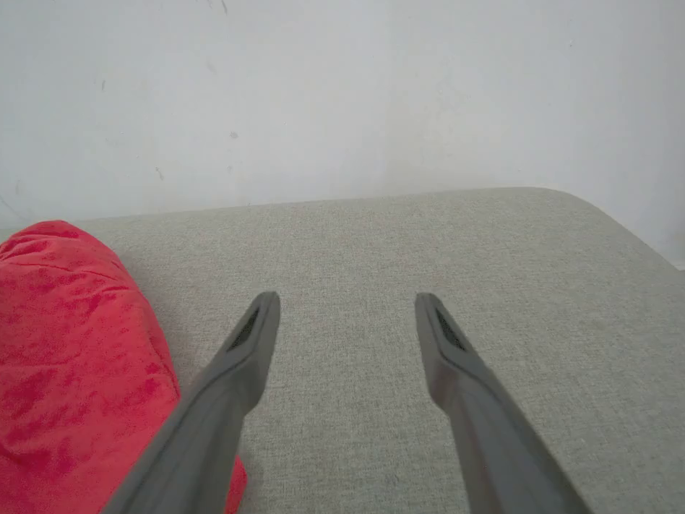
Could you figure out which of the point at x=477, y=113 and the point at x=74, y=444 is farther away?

the point at x=477, y=113

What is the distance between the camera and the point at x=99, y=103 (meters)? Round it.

0.50 metres

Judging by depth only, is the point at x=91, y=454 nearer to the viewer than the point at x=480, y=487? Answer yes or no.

no

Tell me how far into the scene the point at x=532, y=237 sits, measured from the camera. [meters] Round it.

0.34 metres

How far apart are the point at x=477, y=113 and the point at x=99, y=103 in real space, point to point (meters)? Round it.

0.52 metres

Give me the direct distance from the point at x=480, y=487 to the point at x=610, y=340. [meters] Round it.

0.22 metres

